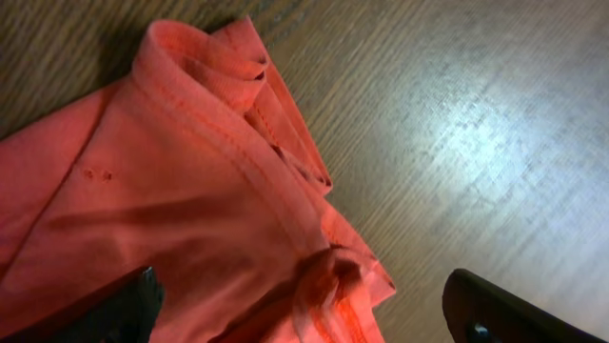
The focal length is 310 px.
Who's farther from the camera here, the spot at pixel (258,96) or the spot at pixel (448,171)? It would be the spot at pixel (448,171).
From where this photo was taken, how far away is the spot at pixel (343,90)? Close to 125 millimeters.
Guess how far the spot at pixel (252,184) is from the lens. Its depth is about 117 millimeters.
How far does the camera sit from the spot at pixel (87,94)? Roughly 109 millimeters.
